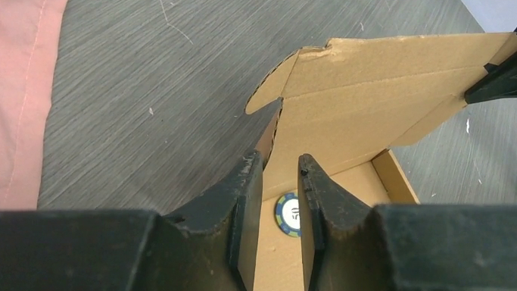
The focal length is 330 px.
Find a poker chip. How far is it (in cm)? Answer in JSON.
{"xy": [287, 207], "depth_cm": 30.0}
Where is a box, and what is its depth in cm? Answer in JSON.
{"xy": [367, 92], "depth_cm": 19.5}
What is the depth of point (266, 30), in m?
0.36
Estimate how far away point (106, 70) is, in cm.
26.1
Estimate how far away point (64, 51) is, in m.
0.25
